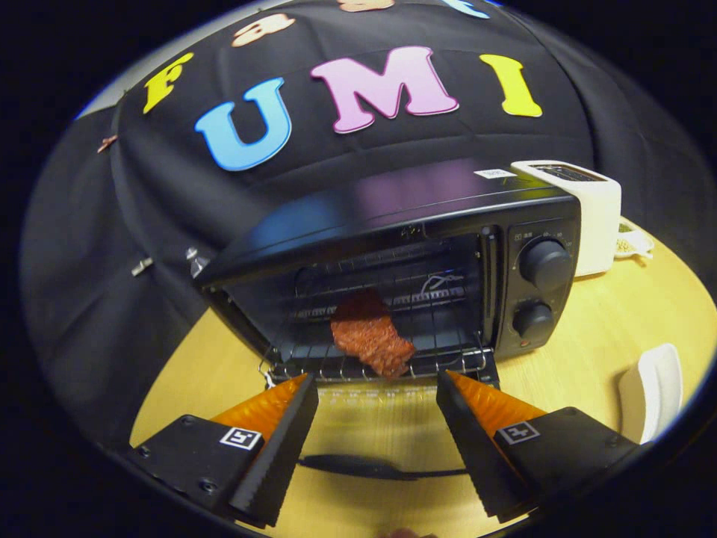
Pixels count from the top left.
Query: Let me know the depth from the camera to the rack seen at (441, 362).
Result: roughly 198 millimetres
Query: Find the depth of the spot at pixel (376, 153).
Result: roughly 603 millimetres
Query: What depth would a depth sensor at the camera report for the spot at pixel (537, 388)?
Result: roughly 163 millimetres
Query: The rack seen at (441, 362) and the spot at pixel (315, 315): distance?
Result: roughly 181 millimetres
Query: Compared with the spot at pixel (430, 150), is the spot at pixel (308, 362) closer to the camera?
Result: yes
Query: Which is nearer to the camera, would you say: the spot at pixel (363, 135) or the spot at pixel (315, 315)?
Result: the spot at pixel (315, 315)
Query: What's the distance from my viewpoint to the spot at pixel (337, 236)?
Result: roughly 151 millimetres
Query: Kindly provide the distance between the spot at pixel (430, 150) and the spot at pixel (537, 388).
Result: roughly 662 millimetres
